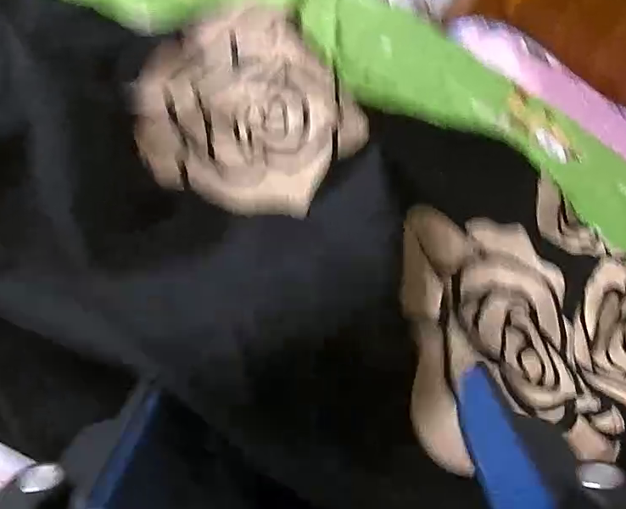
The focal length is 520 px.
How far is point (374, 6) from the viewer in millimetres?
522

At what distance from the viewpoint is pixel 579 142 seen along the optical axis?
0.561 metres

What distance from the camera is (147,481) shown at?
0.089 meters

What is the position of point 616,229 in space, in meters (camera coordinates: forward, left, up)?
(0.443, -0.294, 0.022)

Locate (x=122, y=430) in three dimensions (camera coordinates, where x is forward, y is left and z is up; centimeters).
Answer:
(8.9, 3.6, -3.3)

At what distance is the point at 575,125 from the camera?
1.964 ft

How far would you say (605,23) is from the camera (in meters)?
1.392

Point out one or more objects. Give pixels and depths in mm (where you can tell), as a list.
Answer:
- wooden headboard (621, 16): 1371 mm
- pants (171, 228)

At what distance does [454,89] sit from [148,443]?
0.460 metres

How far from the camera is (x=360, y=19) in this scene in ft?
1.591

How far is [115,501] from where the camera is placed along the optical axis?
73 mm

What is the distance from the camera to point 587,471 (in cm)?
7.3
